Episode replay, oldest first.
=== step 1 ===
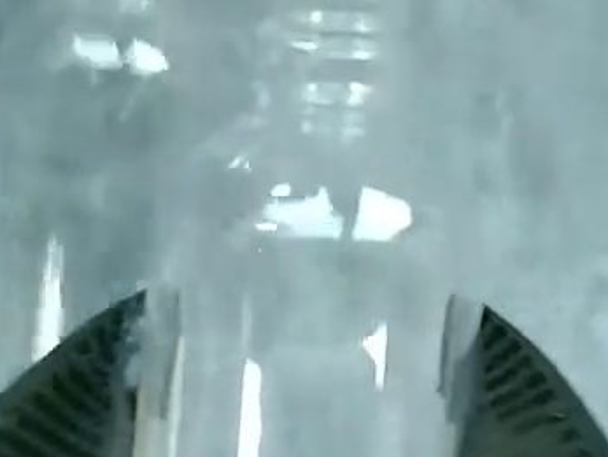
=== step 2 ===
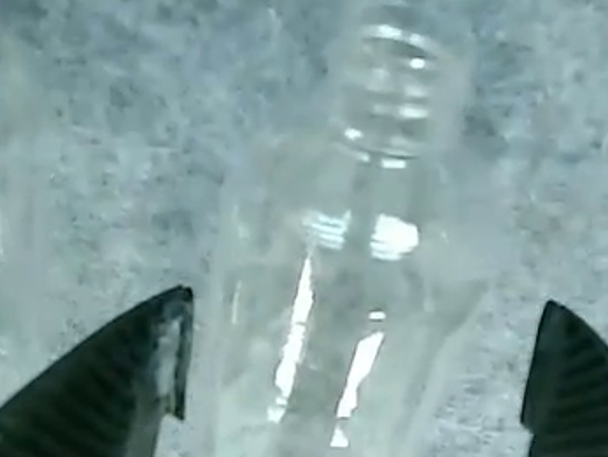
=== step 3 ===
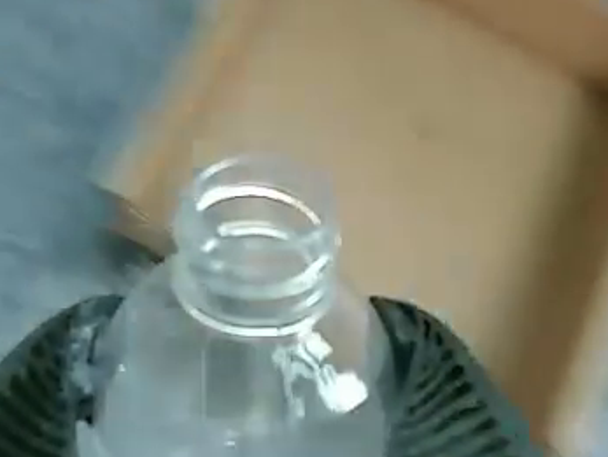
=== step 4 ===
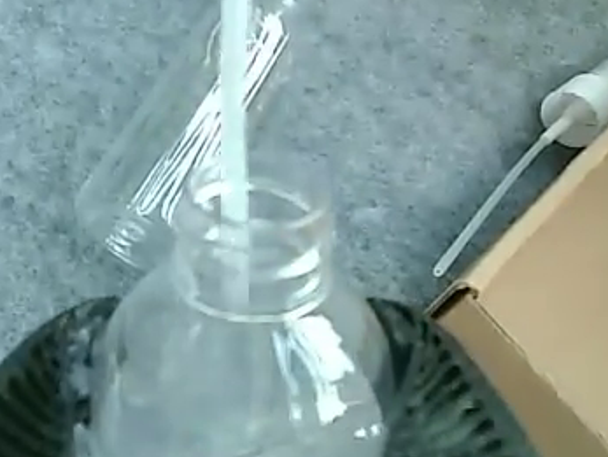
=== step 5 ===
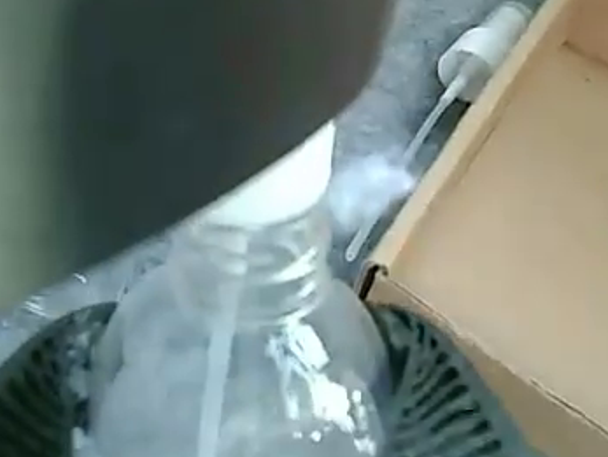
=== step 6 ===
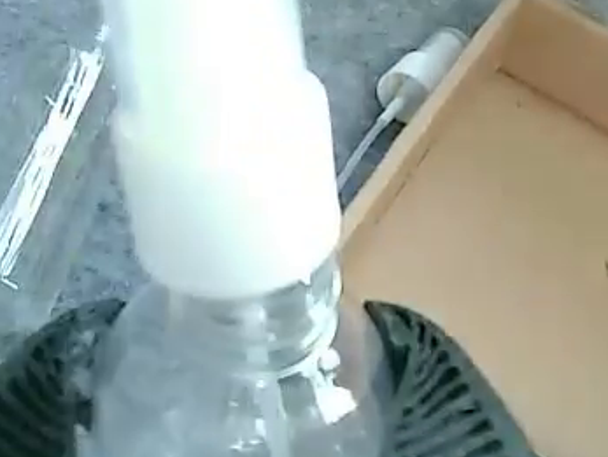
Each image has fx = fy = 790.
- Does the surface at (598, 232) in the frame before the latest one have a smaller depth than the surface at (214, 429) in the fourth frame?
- no
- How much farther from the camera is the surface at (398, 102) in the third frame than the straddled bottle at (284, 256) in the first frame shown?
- 123 mm
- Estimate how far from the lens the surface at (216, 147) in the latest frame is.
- about 75 mm
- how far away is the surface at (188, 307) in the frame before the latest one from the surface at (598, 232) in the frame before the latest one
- about 213 mm
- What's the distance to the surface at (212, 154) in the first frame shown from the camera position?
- about 175 mm
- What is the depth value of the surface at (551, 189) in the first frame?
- about 191 mm
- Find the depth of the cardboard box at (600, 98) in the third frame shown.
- about 319 mm
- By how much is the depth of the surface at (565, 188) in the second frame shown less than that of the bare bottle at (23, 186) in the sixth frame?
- 134 mm
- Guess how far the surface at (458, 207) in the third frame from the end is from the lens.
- about 284 mm
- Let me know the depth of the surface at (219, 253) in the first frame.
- about 178 mm
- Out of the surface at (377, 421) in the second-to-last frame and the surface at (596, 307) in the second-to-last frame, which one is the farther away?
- the surface at (596, 307) in the second-to-last frame
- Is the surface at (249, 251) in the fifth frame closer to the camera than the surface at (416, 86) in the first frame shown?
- yes
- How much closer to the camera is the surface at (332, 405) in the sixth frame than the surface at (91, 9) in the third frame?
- 191 mm
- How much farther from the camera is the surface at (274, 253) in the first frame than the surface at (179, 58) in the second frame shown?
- 48 mm
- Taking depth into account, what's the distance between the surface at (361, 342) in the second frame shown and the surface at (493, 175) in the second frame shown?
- about 50 mm
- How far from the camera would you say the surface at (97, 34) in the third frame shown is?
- about 292 mm
